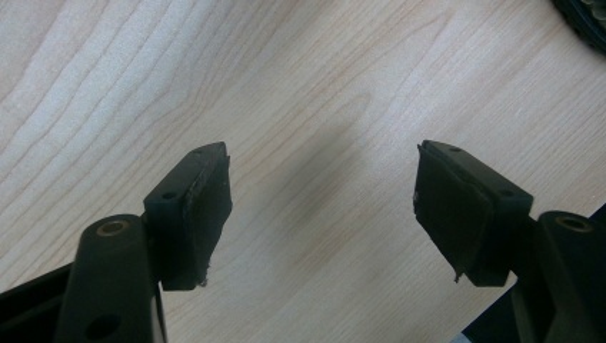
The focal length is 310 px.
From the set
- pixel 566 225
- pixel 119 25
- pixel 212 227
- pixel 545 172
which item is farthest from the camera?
pixel 545 172

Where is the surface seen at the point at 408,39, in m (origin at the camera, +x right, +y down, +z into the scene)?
(0.046, -0.059, 0.137)

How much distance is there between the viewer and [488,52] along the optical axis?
139 millimetres

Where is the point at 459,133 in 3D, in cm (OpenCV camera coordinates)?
(7.4, -1.8, 14.6)

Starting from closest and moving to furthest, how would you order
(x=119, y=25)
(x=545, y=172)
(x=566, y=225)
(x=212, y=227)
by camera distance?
(x=566, y=225)
(x=212, y=227)
(x=119, y=25)
(x=545, y=172)

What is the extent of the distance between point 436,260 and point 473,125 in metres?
0.07

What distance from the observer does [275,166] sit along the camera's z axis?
0.15 m

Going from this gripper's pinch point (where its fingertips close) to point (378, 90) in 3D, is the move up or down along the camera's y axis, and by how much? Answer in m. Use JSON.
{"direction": "up", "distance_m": 0.032}

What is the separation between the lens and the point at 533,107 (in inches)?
5.72

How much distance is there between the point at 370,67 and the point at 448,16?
1.58 inches

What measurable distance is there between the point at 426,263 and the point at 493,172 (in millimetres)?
91

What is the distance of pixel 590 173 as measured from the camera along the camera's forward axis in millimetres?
153

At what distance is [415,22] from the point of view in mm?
135

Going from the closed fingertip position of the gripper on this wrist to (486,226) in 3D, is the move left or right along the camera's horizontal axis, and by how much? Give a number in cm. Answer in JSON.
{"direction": "right", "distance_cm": 3.9}

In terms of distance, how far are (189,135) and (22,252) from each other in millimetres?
101

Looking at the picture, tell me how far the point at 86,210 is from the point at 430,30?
17.9 centimetres

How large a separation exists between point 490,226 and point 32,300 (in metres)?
0.10

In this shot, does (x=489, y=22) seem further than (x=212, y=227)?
Yes

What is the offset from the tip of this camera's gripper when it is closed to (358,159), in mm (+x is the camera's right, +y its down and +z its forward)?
(21, -1, 39)

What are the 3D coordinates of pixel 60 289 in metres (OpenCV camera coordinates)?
(-0.050, 0.024, 0.064)

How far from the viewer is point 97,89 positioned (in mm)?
135

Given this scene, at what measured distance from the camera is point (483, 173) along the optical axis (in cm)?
8.1

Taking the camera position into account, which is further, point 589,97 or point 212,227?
point 589,97

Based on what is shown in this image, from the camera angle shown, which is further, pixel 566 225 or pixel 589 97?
pixel 589 97

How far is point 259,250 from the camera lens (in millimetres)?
154

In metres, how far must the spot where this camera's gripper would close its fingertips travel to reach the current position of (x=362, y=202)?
0.05

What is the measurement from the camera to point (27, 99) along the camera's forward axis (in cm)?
13.5
